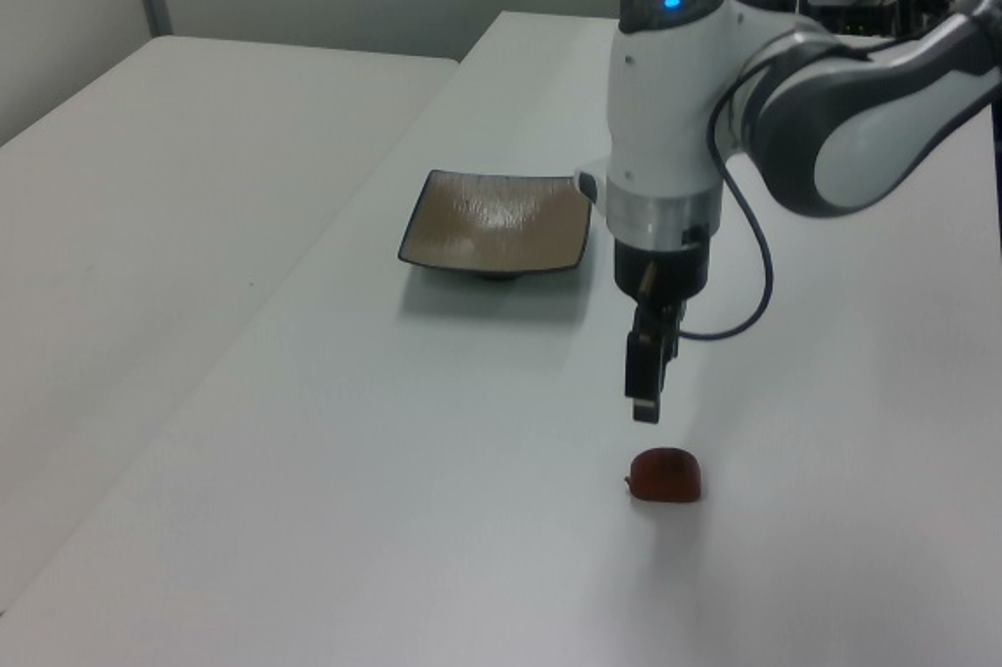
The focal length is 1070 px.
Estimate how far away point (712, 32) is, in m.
0.714
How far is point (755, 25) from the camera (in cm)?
73.9
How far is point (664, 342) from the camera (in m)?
0.876
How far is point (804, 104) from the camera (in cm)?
68.3
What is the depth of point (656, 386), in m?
0.845
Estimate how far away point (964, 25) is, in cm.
67.0
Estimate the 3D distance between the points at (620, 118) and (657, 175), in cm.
5.0
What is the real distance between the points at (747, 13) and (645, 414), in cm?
33.1
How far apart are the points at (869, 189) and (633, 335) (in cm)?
21.6
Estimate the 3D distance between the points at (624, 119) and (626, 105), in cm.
1.1
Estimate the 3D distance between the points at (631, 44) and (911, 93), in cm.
18.1
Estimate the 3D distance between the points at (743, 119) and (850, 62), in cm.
7.7
